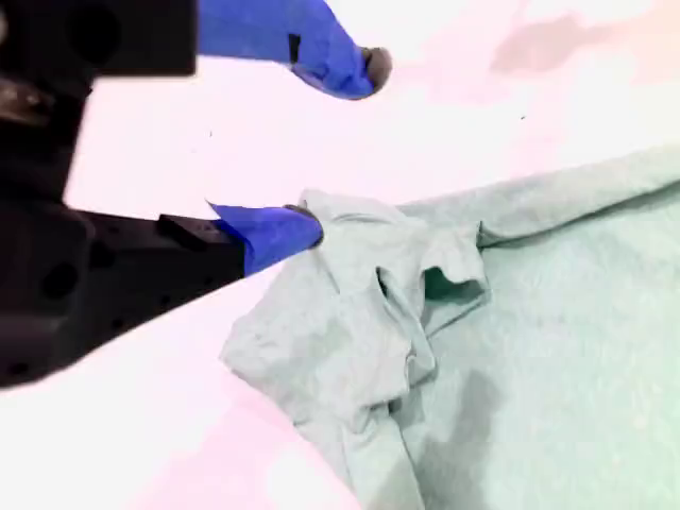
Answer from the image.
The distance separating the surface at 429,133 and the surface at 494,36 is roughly 58 mm.
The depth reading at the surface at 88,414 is 376 mm.
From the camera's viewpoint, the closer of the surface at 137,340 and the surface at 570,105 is the surface at 570,105.
